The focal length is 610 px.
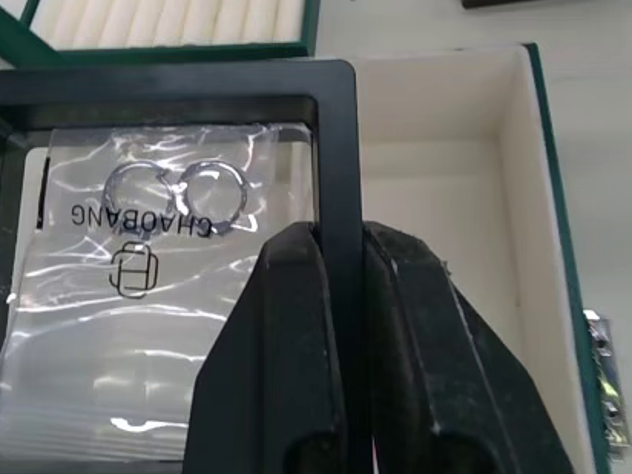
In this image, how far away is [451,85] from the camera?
0.686 ft

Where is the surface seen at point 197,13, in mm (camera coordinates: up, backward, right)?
(109, -284, -58)

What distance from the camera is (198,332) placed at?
10.2 centimetres

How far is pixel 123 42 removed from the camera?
285mm

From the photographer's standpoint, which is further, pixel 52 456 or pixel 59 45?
pixel 59 45

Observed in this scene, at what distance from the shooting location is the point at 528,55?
7.65 inches

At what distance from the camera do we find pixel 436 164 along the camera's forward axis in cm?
24.2

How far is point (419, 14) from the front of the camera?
28.4 cm

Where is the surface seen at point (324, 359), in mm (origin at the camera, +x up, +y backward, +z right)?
(-13, -65, 1)

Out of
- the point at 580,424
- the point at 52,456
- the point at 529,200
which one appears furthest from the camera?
the point at 529,200

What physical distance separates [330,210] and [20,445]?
0.062 meters

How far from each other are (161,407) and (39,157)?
0.167 ft

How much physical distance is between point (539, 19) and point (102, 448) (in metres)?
0.260

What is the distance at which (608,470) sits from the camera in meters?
0.156

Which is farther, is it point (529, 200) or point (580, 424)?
point (529, 200)

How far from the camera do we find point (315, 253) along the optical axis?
0.284 feet

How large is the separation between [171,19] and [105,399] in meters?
0.233

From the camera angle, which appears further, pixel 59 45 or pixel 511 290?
pixel 59 45

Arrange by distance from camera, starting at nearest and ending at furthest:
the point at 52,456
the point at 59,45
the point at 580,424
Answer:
the point at 52,456, the point at 580,424, the point at 59,45

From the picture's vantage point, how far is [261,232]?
0.105 m

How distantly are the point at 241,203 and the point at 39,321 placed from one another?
39mm

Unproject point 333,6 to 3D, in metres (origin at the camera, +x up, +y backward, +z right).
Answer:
(0.115, -0.295, 0.009)

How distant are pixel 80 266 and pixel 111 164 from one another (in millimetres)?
18
